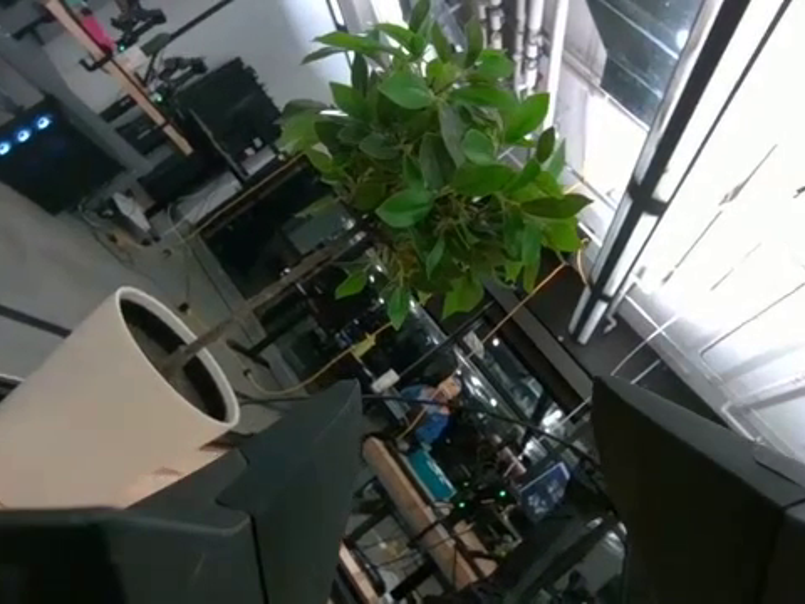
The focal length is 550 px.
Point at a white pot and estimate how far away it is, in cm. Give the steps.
Position in the image: (93, 425)
Edges: (45, 361), (145, 474)
Span in pixels = √((145 - 45)² + (474 - 361)²) = 151 px
Real span ≈ 10.5 cm
Distance from the camera = focal length × real span / span in pixels = 550 × 10.5 / 151 = 38.2 cm
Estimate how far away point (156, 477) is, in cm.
55.3
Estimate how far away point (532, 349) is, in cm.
483.9
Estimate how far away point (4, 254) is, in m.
2.493
